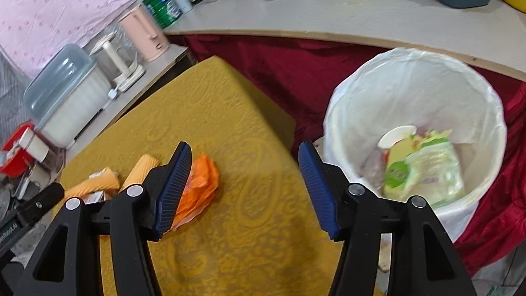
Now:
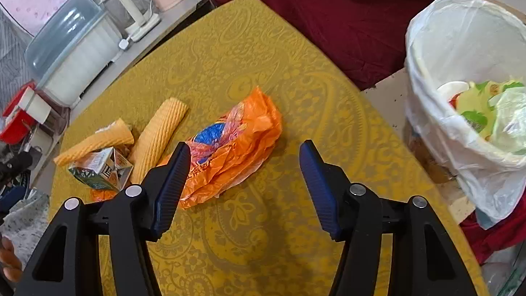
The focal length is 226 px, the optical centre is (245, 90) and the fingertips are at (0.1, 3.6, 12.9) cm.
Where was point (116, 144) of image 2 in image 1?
[106, 188]
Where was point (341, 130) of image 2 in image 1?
[261, 186]
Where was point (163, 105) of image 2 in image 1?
[142, 158]
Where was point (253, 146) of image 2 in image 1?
[197, 196]
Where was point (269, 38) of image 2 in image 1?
[223, 104]
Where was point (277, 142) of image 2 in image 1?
[214, 193]
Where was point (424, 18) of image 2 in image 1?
[348, 85]
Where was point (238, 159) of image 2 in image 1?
[188, 204]
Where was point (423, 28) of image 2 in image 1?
[348, 93]
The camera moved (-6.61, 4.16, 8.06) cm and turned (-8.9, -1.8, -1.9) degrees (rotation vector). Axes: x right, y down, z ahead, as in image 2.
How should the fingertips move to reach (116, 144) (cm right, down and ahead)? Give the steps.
Match in image 1: (106, 188)
Lens distortion: too large to triangulate
Depth by eye ≈ 27.6 cm
Right of the camera ≈ -18.3 cm
Down from the camera ≈ 7.6 cm
Offset = (right, down, depth) − fingertips = (-18.3, 7.6, 27.6) − (0.1, 3.6, 12.9) = (-18.4, 4.0, 14.7) cm
Between the fingers? no
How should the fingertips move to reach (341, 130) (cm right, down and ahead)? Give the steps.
Match in image 1: (261, 186)
Lens distortion: too large to triangulate
Depth by eye ≈ 20.0 cm
Right of the camera ≈ 9.2 cm
Down from the camera ≈ 3.8 cm
Offset = (right, down, depth) − fingertips = (9.2, 3.8, 20.0) − (0.1, 3.6, 12.9) = (9.1, 0.2, 7.1) cm
Between the fingers? no
